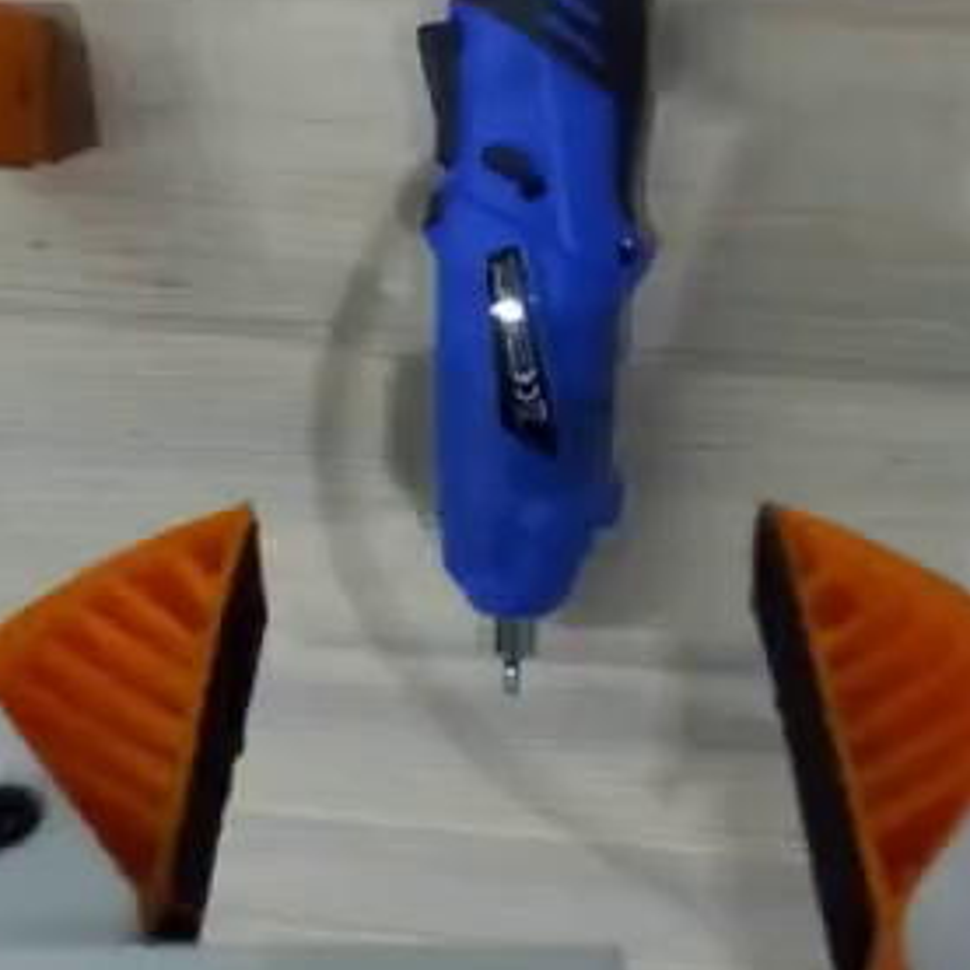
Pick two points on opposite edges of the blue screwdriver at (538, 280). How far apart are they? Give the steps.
Physical size ≈ 4.9 cm
Opposite edges: (439, 280), (635, 280)
Size in pixels = 635 − 439 = 196 px
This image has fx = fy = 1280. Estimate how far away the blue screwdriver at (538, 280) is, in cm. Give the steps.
Depth = focal length × physical size ÷ size in pixels = 1280 × 4.9 ÷ 196 = 32.0 cm
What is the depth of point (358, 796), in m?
0.39
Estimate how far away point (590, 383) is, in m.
0.32
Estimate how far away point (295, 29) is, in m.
0.34
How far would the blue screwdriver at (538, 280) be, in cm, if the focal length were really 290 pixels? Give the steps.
Depth = focal length × physical size ÷ size in pixels = 290 × 4.9 ÷ 196 = 7.2 cm
